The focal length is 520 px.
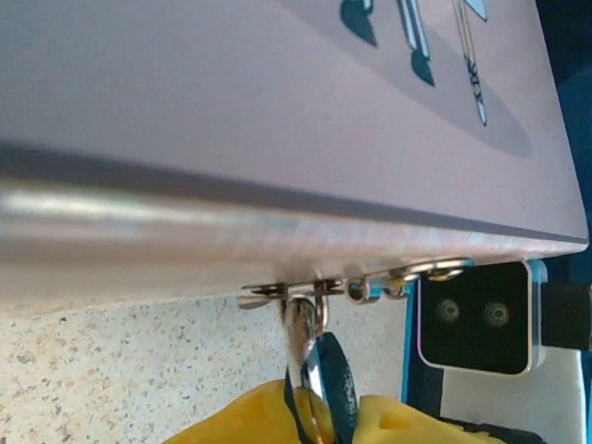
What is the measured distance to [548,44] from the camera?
1.890ft

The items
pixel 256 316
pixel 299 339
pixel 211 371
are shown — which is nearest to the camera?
pixel 299 339

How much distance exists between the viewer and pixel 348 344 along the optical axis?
1.398ft

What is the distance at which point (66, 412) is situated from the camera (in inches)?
7.23

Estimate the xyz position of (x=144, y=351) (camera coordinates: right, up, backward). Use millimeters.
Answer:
(-62, -53, -217)

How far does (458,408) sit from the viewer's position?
19.1cm

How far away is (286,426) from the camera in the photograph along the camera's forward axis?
76 mm

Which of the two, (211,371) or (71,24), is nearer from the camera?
(71,24)

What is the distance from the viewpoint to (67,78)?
3.8 cm

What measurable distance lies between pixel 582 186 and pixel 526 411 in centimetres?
46.0

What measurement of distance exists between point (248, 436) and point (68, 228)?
0.047 m

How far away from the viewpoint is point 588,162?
55.5cm

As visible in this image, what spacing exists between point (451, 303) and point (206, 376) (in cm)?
12.9

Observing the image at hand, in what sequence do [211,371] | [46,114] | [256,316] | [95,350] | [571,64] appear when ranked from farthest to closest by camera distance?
[571,64], [256,316], [211,371], [95,350], [46,114]

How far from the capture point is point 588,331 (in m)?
0.170

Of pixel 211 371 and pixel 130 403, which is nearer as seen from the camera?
pixel 130 403

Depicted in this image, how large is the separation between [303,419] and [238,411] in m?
0.011

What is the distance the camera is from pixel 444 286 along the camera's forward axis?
0.623ft

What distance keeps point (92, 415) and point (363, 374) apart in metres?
0.308

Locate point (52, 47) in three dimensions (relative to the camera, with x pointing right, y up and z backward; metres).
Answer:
(-0.017, 0.012, -0.038)

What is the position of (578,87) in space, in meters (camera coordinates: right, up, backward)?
(0.315, 0.151, -0.562)

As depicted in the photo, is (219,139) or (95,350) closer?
(219,139)
